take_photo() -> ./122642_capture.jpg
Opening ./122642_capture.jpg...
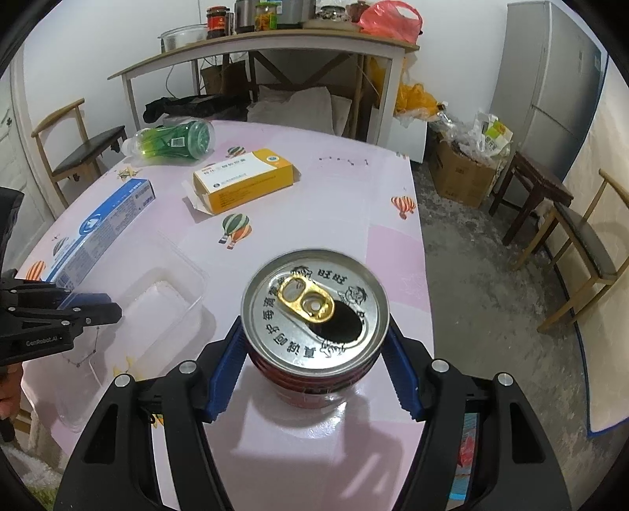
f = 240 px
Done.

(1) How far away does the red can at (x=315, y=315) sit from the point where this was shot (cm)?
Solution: 9.5
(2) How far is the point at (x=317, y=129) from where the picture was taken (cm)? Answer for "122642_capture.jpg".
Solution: 113.6
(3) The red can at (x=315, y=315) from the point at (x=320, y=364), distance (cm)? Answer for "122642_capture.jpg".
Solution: 2.0
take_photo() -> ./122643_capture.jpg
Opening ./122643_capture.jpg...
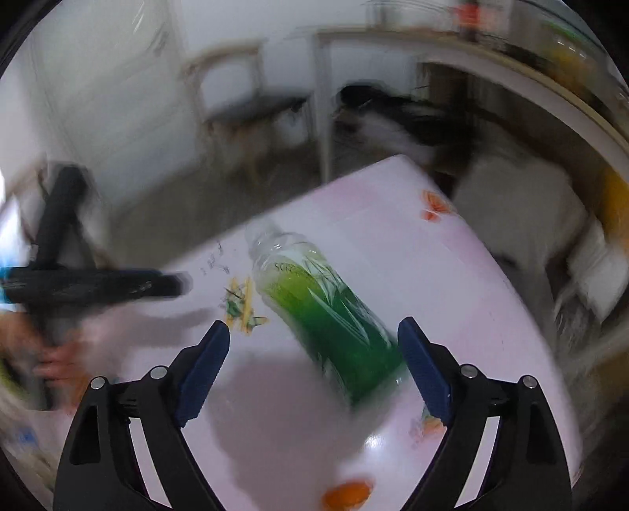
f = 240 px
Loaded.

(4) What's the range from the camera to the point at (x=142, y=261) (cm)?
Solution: 94.9
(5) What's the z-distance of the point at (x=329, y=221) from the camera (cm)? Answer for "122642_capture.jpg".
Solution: 26.6
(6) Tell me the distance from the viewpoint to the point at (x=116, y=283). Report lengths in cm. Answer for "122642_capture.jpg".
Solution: 19.2
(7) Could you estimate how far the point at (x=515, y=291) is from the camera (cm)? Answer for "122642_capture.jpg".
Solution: 78.7
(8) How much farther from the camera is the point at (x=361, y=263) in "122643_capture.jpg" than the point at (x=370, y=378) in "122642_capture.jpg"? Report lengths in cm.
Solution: 11.7
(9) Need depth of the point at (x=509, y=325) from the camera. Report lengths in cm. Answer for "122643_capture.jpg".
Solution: 20.3
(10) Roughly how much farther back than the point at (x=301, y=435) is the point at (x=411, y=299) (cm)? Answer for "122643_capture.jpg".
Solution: 7.1
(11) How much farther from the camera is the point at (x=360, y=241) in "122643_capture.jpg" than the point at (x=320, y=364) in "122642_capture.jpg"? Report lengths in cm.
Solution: 20.9
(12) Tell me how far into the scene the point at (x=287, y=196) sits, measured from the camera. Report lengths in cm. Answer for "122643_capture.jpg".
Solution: 110.1
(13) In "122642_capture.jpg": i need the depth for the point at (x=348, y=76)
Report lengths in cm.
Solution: 121.6
